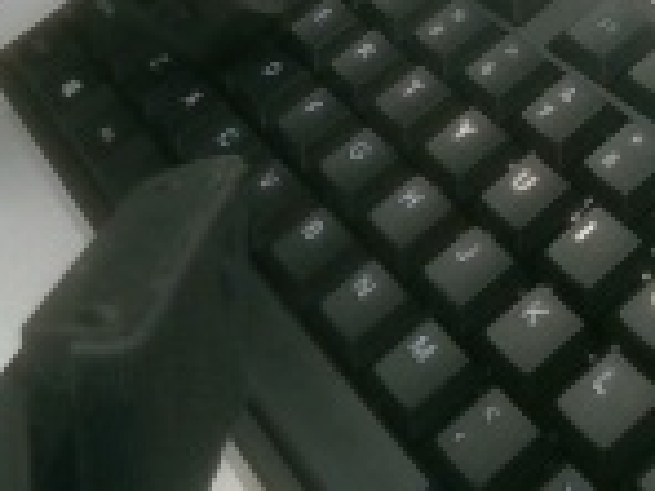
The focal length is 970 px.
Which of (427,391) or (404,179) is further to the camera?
(404,179)

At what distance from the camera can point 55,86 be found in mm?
258

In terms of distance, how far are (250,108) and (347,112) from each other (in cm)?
2.7

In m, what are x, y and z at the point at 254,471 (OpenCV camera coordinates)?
(-0.013, 0.041, 0.184)

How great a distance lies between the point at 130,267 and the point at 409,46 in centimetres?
15.5

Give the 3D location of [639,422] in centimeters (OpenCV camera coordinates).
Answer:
(5.1, 2.9, 15.6)

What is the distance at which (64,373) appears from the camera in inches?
2.79

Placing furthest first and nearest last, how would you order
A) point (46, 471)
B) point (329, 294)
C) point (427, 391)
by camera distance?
1. point (329, 294)
2. point (427, 391)
3. point (46, 471)

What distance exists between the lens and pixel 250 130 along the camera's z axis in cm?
22.4

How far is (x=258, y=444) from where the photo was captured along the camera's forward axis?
186 mm

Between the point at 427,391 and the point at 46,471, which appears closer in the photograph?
the point at 46,471

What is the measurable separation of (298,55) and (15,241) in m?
0.088

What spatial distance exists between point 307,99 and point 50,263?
79 mm

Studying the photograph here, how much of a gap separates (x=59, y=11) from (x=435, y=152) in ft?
0.447

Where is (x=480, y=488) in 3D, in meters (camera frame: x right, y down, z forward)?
(0.025, 0.040, 0.160)

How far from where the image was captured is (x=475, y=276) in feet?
0.595

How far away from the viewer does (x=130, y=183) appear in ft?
0.753

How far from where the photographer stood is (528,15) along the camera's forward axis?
8.53 inches

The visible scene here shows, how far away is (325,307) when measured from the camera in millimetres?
190

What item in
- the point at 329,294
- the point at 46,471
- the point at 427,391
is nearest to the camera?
the point at 46,471

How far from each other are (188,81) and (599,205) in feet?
0.358

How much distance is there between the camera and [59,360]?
7.1 cm
